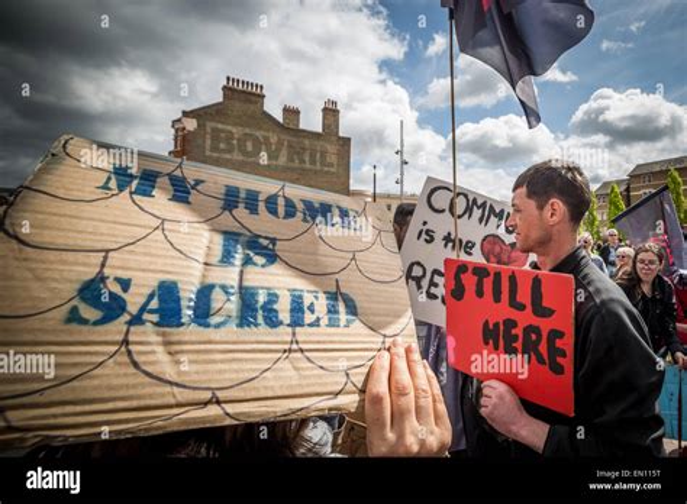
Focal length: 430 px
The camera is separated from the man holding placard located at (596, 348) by 108.1 cm.
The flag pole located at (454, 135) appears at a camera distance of 158.7 cm.
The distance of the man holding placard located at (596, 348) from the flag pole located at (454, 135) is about 87.2 cm.
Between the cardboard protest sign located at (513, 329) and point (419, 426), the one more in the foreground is point (419, 426).
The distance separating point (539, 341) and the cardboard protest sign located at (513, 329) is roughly 7.0 cm.
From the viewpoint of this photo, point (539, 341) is 114.9 cm away.
